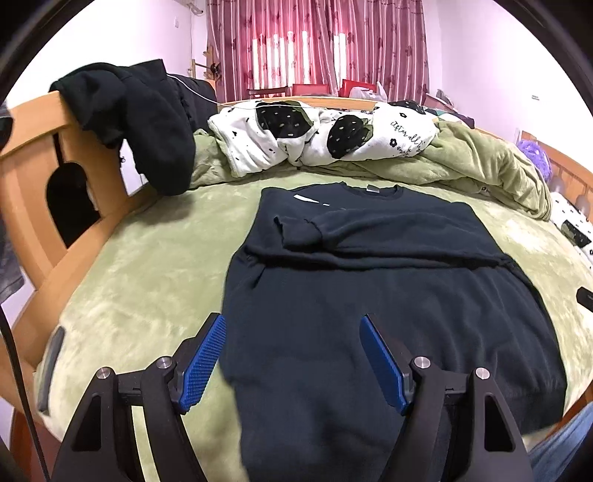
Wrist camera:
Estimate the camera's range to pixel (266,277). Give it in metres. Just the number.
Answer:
0.306
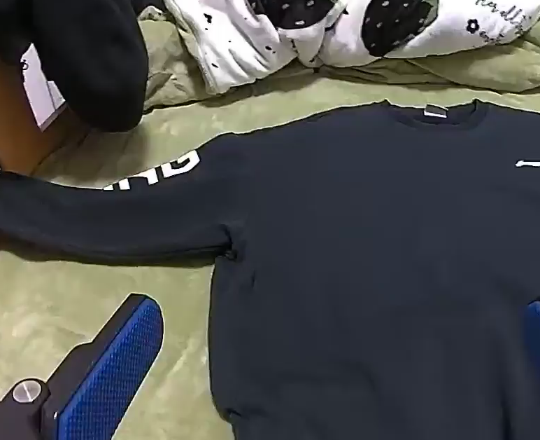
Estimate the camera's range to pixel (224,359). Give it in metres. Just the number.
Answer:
0.356
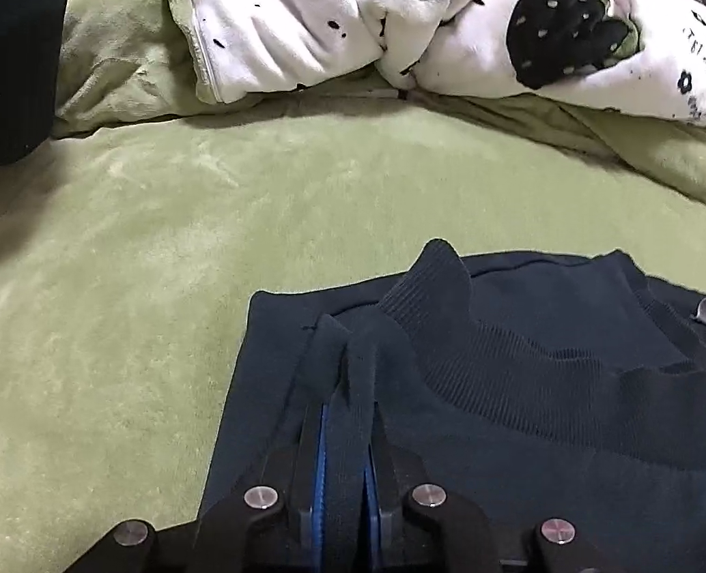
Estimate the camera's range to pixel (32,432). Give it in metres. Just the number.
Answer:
0.124
